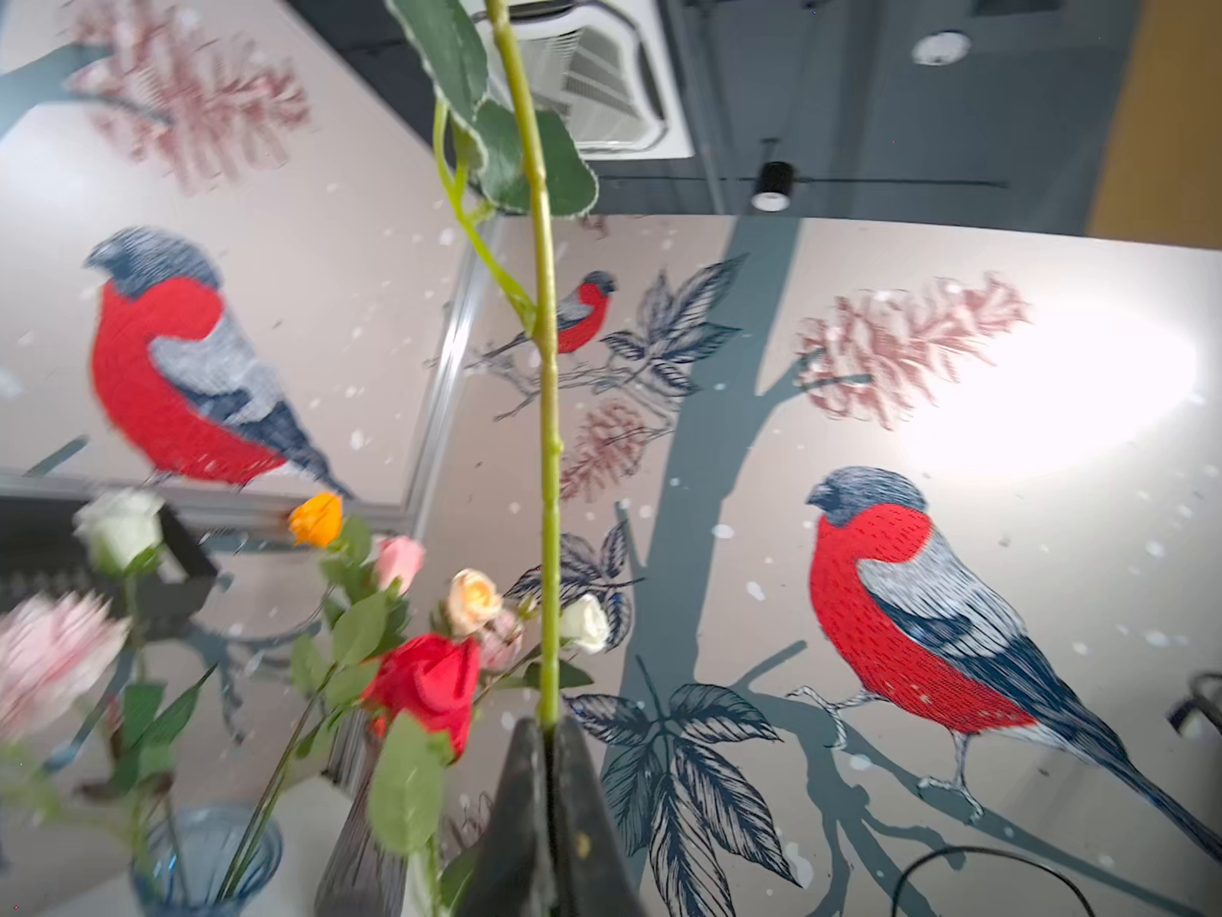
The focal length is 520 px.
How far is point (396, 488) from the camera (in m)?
0.887
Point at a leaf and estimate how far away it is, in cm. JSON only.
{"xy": [722, 794], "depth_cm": 63.8}
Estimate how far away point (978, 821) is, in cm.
53.9
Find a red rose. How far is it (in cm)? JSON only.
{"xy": [427, 676], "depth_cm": 24.5}
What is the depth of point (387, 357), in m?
0.809
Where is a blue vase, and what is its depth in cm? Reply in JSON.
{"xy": [213, 826], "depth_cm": 42.4}
